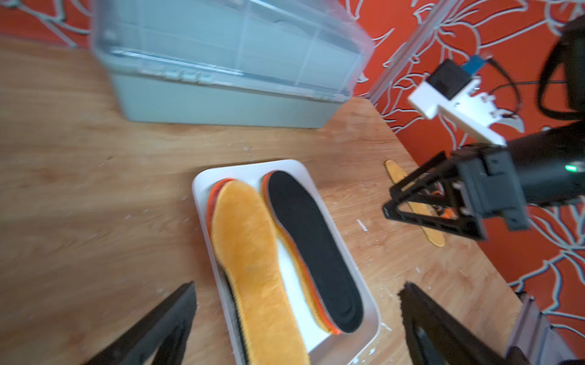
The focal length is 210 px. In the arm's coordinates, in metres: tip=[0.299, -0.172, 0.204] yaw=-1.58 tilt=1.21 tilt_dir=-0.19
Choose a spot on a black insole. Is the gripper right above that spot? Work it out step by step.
Black insole: at (295, 209)
Where the gripper would land: (226, 329)
Gap right in the picture: about 0.074 m
Gap up in the picture: about 0.147 m
Picture right, in the arm's axes = (cos(yaw), sin(yaw)) = (cos(-1.58), sin(-1.58)) = (-0.009, -1.000)
Picture up, in the arm's axes = (-sin(yaw), cos(yaw)) = (1.000, -0.009)
Move = gap right * picture right + gap up * picture up = 0.074 * (-0.009, -1.000) + 0.147 * (1.000, -0.009) = (0.146, -0.075) m
New position = tip + move = (0.299, -0.172) + (0.146, -0.075) = (0.445, -0.247) m
Distance to move = sqrt(0.146^2 + (-0.075)^2) = 0.164 m
Lined up (within 0.02 m)? 0.164 >= 0.02, so no
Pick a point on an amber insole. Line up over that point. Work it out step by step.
Amber insole: at (242, 233)
Where the gripper would land: (226, 329)
Gap right in the picture: about -0.002 m
Gap up in the picture: about 0.092 m
Picture right, in the arm's axes = (cos(yaw), sin(yaw)) = (cos(-1.58), sin(-1.58)) = (-0.009, -1.000)
Picture up, in the arm's axes = (-sin(yaw), cos(yaw)) = (1.000, -0.009)
Move = gap right * picture right + gap up * picture up = -0.002 * (-0.009, -1.000) + 0.092 * (1.000, -0.009) = (0.092, 0.001) m
New position = tip + move = (0.299, -0.172) + (0.092, 0.001) = (0.391, -0.171) m
Distance to move = sqrt(0.092^2 + 0.001^2) = 0.092 m
Already lined up (within 0.02 m)? 0.092 >= 0.02, so no
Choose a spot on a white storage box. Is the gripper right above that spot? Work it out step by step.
White storage box: at (242, 62)
Where the gripper would land: (226, 329)
Gap right in the picture: about -0.059 m, ignoring height (the point only appears right of the landing spot because of the viewpoint)
Gap up in the picture: about 0.279 m
Picture right, in the arm's axes = (cos(yaw), sin(yaw)) = (cos(-1.58), sin(-1.58)) = (-0.009, -1.000)
Picture up, in the arm's axes = (-sin(yaw), cos(yaw)) = (1.000, -0.009)
Move = gap right * picture right + gap up * picture up = -0.059 * (-0.009, -1.000) + 0.279 * (1.000, -0.009) = (0.280, 0.056) m
New position = tip + move = (0.299, -0.172) + (0.280, 0.056) = (0.579, -0.116) m
Distance to move = sqrt(0.280^2 + 0.056^2) = 0.286 m
Lined up (within 0.02 m)? 0.286 >= 0.02, so no
